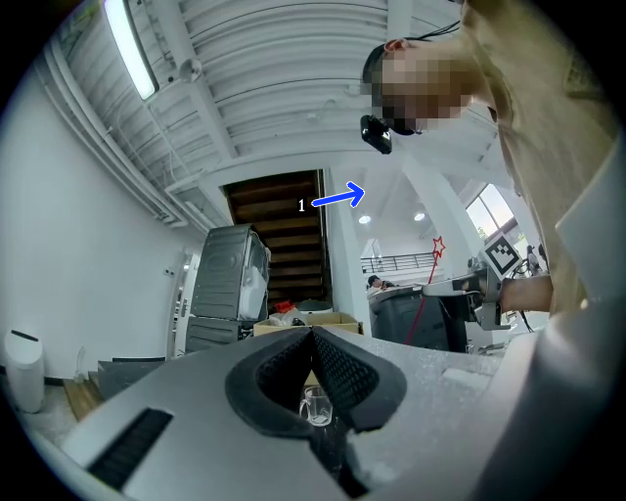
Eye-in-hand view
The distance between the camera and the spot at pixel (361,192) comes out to 7.2 ft.
